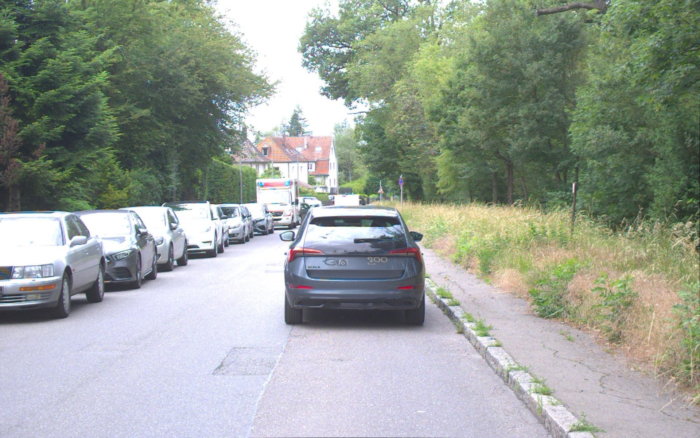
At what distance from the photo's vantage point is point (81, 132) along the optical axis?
32359mm

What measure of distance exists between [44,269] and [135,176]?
27.2 metres

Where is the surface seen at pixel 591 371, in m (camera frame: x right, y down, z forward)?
(2.10, 1.34, 10.75)

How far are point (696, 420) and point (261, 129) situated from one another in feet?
163

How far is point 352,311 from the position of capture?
14278 mm

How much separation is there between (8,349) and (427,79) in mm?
58341

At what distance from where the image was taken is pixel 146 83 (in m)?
44.3

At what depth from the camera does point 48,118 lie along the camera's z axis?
3058 cm

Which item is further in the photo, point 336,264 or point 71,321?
point 71,321

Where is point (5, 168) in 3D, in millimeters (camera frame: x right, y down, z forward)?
(-8002, -1074, 29191)

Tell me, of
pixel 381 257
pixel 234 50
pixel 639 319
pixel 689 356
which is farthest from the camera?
pixel 234 50

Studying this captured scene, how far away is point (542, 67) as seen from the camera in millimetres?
40865

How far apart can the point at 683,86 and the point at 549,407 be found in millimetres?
14576

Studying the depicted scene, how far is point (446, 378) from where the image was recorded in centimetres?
1099

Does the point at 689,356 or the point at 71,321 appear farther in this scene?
the point at 71,321

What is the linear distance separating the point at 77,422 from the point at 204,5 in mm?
47595

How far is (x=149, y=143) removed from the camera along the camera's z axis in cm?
4554

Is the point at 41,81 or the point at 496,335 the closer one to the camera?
the point at 496,335

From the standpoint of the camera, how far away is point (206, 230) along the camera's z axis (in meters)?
34.7

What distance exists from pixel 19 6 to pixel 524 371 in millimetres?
23592

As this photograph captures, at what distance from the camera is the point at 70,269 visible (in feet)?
53.0

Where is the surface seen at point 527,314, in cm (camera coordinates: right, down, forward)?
(233, 129, 1615)

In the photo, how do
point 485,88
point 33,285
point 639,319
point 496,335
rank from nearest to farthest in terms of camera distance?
point 639,319
point 496,335
point 33,285
point 485,88
